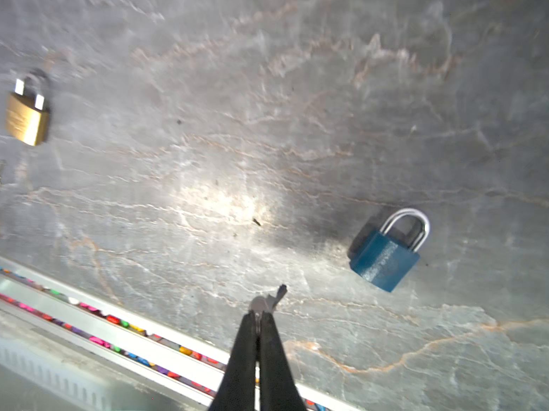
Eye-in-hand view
**After a horizontal flip of the picture, which one should I tell a viewer is the rightmost, the brass padlock at <28, 114> or the blue padlock at <382, 262>?
A) the blue padlock
B) the brass padlock**
B) the brass padlock

**With left and right reversed by mistake, which of the brass padlock at <28, 114> or the blue padlock at <382, 262> would be picked as 'the one on the right'?
A) the blue padlock
B) the brass padlock**
B) the brass padlock

**If the image were displayed upside down on a monitor, which of the blue padlock at <382, 262> or the brass padlock at <28, 114> would a viewer see further up the screen?
A) the brass padlock
B) the blue padlock**
B) the blue padlock

